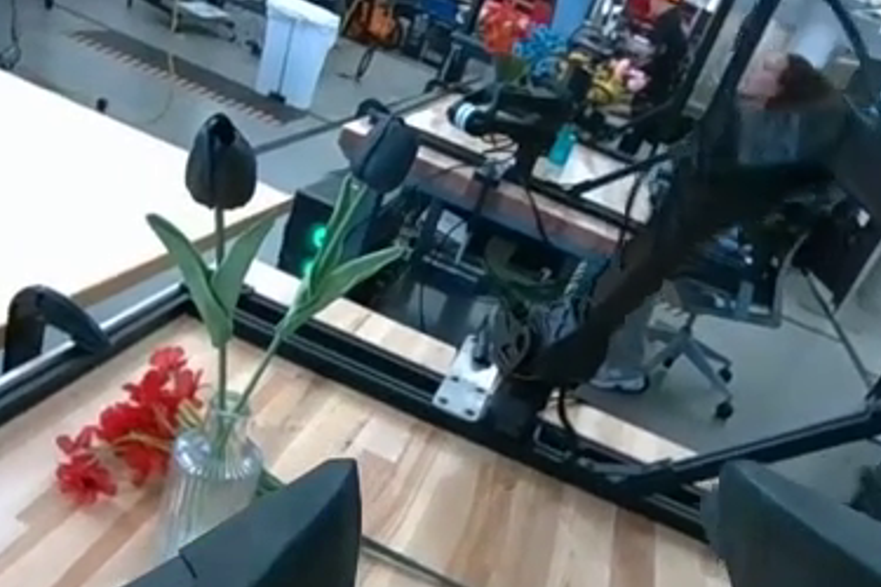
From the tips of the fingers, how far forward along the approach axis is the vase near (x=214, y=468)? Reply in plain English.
For the fingertips to be even with the vase near (x=214, y=468), the arm must advance 33.9 cm.

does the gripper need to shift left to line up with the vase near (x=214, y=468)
yes

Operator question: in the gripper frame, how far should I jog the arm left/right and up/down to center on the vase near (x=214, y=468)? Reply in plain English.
To center the vase near (x=214, y=468) on the tool axis, the gripper moves 18.1 cm left and 17.1 cm down.

